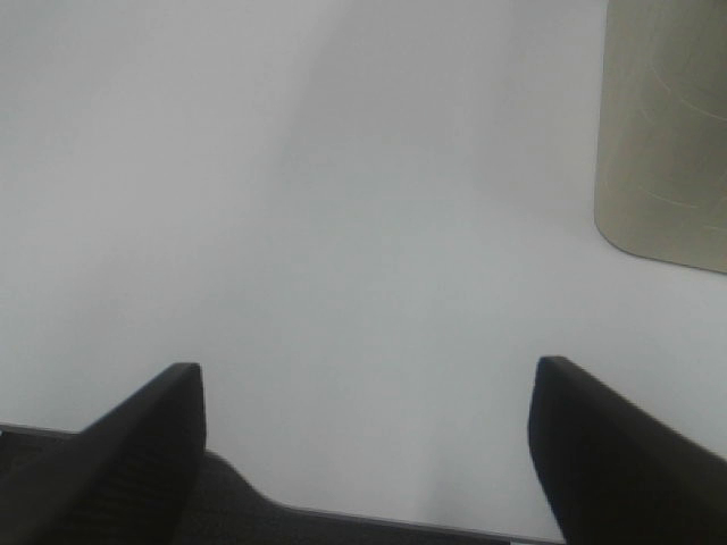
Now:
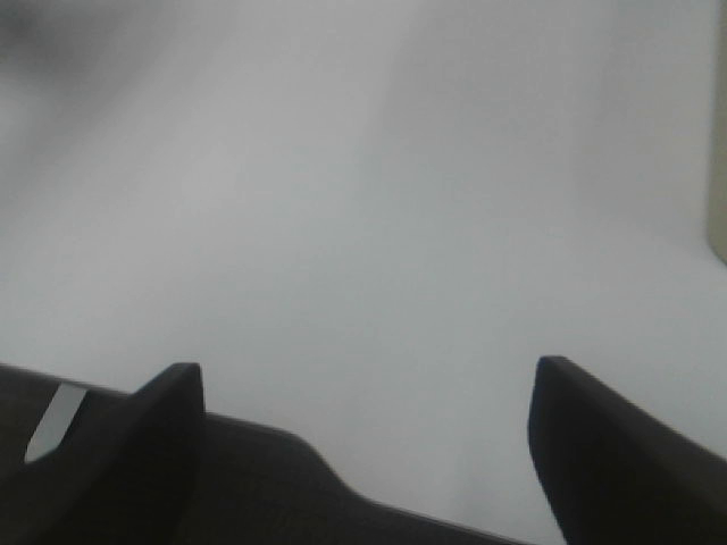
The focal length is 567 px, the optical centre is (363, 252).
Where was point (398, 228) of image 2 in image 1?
[296, 236]
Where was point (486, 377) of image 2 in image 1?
[392, 371]
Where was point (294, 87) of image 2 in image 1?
[183, 106]
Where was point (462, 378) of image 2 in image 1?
[369, 375]
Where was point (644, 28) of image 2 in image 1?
[514, 34]
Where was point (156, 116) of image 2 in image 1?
[35, 143]
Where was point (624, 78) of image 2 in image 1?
[498, 81]
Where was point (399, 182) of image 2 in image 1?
[295, 191]
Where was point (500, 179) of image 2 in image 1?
[392, 182]
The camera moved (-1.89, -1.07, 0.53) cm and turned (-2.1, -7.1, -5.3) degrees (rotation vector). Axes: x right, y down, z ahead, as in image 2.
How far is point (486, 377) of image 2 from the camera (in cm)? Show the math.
In image 1: (392, 371)
Lens distortion: small
With the camera's turn undone = (392, 371) rotated by (2.1, 7.1, 5.3) degrees = (452, 356)
Disparity in x = 452 - 486 = -34 px
Pixels from centre = 452 - 363 = 89 px
Depth = (focal length × move right - pixels from centre × move ahead) / disparity = (567 × (-1.89) - 89 × 0.53) / (-34) = (-1071.63 - 47.17) / (-34) = -1118.8 / (-34) = 32.9 cm
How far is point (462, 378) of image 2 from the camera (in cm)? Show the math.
In image 1: (369, 375)
Lens distortion: small
With the camera's turn undone = (369, 375) rotated by (2.1, 7.1, 5.3) degrees = (429, 358)
Disparity in x = 429 - 462 = -33 px
Pixels from centre = 429 - 363 = 66 px
Depth = (focal length × move right - pixels from centre × move ahead) / disparity = (567 × (-1.89) - 66 × 0.53) / (-33) = (-1071.63 - 34.98) / (-33) = -1106.61 / (-33) = 33.5 cm
